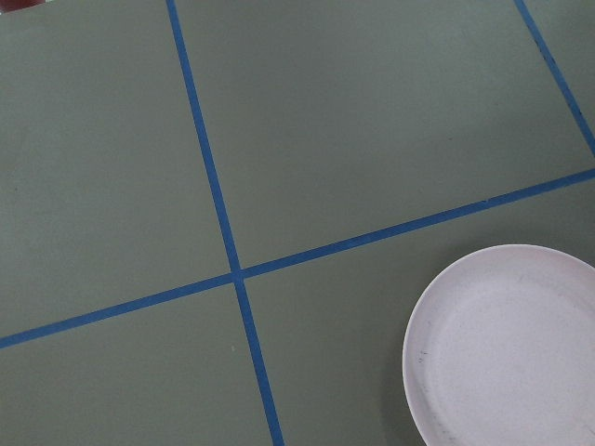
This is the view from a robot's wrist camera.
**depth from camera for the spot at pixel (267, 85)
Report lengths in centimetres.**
49.3

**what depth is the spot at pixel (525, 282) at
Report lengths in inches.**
16.5

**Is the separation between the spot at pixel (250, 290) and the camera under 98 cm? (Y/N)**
Y

